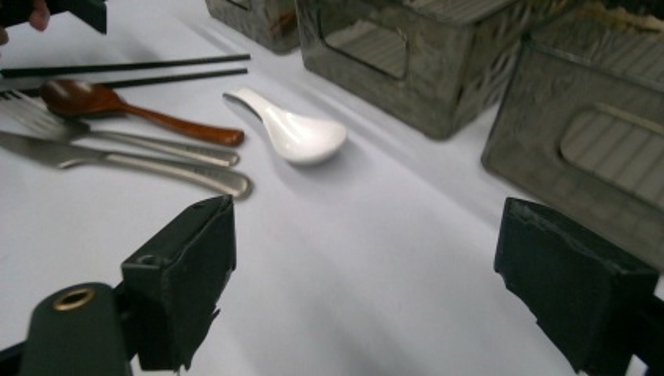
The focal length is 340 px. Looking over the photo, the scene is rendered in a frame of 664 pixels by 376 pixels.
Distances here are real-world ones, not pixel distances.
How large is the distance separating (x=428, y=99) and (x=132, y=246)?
19.0 cm

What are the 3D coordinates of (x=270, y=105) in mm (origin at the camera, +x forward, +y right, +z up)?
(239, -43, 58)

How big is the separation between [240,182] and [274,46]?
16.4 centimetres

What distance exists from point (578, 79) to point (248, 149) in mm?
184

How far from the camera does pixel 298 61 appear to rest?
30.4 cm

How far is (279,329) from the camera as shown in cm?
15.0

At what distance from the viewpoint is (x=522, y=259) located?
0.277 feet

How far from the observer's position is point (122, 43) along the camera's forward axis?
14.26 inches

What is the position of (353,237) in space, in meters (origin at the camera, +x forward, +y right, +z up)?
(0.178, 0.011, -0.026)

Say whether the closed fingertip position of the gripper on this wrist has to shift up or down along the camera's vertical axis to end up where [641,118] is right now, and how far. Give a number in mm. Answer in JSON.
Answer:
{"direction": "up", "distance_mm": 33}

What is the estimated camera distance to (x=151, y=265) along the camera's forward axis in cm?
6.0

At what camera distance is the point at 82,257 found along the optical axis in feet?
0.601

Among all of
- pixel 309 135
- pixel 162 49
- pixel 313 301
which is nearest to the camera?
pixel 313 301

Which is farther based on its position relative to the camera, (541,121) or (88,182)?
(88,182)

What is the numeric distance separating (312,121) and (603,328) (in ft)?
0.616

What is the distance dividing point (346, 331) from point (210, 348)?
0.059 m

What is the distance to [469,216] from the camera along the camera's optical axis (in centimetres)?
18.1

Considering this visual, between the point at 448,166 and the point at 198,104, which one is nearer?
the point at 448,166

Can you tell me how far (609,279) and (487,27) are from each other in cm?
15.2

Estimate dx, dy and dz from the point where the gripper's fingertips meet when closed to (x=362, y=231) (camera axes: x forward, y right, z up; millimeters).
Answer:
(68, 8, -16)

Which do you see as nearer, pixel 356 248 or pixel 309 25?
pixel 356 248

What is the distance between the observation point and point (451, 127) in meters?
0.215

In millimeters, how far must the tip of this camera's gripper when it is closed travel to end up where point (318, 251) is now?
69

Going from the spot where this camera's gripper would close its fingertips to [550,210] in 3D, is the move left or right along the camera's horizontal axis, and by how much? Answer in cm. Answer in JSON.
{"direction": "right", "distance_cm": 4.5}

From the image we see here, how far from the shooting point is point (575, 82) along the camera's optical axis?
13.8 centimetres

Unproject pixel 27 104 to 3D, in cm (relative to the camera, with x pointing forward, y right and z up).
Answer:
(27.5, -24.8, 6.8)

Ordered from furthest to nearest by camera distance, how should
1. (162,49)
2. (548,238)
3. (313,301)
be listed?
1. (162,49)
2. (313,301)
3. (548,238)
